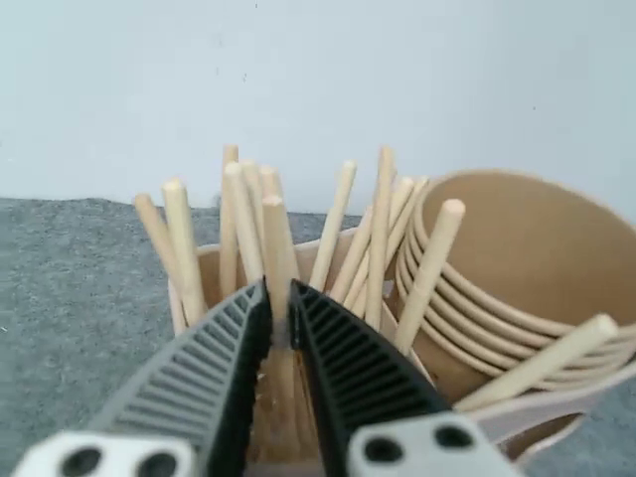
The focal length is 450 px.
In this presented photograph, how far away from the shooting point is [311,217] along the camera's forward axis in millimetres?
416

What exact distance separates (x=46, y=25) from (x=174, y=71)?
87mm

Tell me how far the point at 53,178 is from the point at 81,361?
176mm

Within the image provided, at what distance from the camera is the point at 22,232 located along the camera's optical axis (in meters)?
0.344

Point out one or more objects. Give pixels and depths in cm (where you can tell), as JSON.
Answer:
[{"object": "bare white wall", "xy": [318, 80], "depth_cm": 35.7}, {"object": "basket", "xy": [571, 407]}]

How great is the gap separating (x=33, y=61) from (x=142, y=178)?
113 mm

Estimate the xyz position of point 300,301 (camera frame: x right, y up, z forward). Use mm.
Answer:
(-4, -17, 119)

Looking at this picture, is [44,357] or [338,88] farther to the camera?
[338,88]

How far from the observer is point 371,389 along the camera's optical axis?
0.292ft

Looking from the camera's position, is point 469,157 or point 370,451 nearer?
point 370,451

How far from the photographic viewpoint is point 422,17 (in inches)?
13.31

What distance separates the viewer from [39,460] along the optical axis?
2.66 inches

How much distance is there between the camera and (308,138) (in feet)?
1.267

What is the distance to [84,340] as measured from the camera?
11.11 inches

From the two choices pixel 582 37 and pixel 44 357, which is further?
pixel 582 37

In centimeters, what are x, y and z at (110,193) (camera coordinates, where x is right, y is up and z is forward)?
(-17.7, 3.9, 38.8)

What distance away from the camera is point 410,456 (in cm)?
7.0

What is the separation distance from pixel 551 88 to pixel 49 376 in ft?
1.418
